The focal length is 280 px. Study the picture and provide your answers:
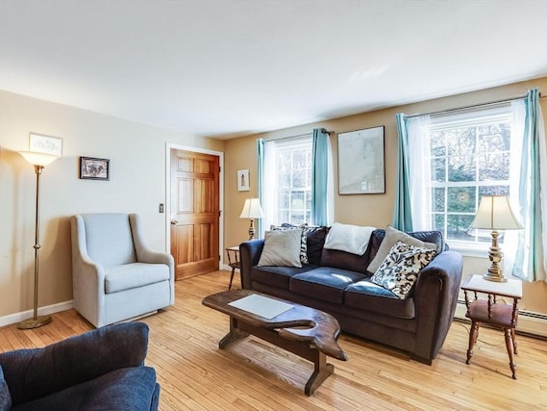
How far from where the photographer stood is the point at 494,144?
2.66 meters

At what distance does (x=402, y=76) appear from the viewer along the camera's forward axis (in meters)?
2.42

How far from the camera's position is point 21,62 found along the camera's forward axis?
7.22ft

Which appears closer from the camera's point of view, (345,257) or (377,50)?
(377,50)

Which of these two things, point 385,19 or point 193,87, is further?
point 193,87

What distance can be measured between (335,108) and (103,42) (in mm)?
2296

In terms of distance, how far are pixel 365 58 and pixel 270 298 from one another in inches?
78.6

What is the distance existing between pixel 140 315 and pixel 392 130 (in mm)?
3374

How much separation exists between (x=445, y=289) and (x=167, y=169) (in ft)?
11.8

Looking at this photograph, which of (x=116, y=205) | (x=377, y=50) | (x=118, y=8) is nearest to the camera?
(x=118, y=8)

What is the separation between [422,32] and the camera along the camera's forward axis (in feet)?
5.88

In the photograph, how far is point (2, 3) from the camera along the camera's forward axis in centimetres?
156

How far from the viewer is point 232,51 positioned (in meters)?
2.04

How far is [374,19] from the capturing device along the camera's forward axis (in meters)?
1.67

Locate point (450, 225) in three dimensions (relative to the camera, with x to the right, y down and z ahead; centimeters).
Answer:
(184, 21, 287)

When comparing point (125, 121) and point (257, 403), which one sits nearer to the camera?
point (257, 403)

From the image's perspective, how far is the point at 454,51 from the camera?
2.02 metres

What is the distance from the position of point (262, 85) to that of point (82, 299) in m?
2.77

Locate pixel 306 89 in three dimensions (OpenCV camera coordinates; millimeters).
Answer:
(323, -1130, 2738)

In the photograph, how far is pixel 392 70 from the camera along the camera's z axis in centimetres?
231

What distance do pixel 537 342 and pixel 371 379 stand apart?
1645mm

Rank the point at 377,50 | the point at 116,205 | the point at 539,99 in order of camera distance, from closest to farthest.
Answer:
the point at 377,50 < the point at 539,99 < the point at 116,205

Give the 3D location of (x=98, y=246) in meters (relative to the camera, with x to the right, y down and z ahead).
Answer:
(-1.90, 0.45, 3.08)
